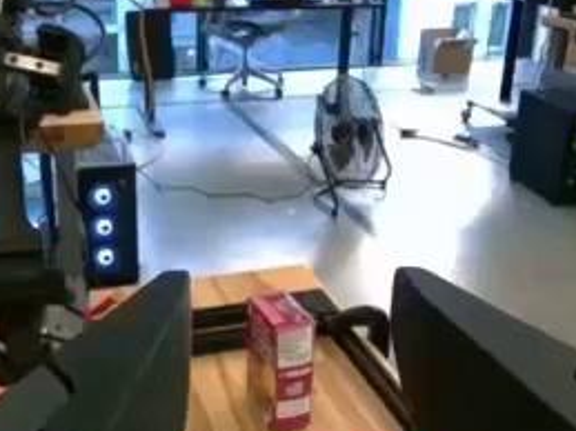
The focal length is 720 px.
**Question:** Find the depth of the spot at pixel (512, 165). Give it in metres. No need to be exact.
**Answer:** 3.9

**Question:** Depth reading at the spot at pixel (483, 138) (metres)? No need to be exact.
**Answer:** 4.5

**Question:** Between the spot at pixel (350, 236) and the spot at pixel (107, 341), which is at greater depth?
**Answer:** spot at pixel (350, 236)

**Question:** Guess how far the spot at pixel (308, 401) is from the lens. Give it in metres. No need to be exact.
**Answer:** 0.7

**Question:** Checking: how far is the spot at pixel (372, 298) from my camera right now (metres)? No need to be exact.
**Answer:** 2.7

